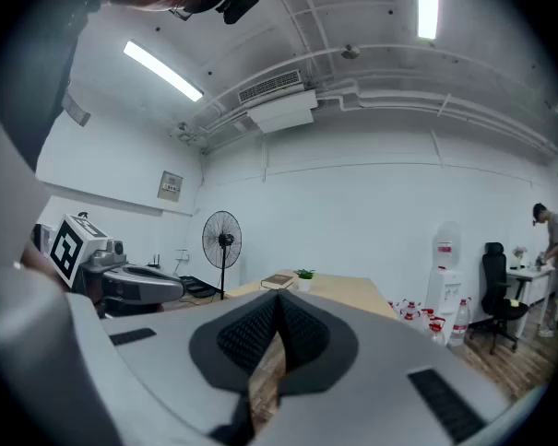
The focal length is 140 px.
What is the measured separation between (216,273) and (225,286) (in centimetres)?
30.9

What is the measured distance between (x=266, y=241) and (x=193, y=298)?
1.55 meters

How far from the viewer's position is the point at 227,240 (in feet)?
5.79

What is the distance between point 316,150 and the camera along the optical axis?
1.85 meters

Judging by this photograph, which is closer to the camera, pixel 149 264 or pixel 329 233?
pixel 329 233

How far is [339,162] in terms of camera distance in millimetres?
1684

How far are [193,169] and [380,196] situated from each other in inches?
138.60

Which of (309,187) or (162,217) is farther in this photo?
(162,217)

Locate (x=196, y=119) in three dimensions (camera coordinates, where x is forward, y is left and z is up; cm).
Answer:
(207.2, 158.3, 200.6)

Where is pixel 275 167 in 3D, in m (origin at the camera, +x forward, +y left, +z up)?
(2.118, 0.057, 0.888)

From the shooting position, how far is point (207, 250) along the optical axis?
1884mm

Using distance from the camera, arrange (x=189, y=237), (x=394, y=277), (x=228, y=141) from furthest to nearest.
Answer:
(x=189, y=237), (x=228, y=141), (x=394, y=277)

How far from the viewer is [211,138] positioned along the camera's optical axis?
8.365ft

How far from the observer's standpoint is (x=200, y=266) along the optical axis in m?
2.58

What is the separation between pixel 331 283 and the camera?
45.64 inches

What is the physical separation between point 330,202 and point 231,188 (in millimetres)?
1778

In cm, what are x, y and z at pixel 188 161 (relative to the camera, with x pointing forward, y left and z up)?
(261.0, 200.4, 135.8)

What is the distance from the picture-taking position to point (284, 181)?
2009mm

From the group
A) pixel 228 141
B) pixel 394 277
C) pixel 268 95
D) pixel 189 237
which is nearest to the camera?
pixel 394 277

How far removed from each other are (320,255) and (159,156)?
10.810 ft

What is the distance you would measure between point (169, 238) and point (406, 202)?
12.645 feet

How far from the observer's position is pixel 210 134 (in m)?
2.35

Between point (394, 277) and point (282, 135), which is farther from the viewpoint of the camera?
point (282, 135)
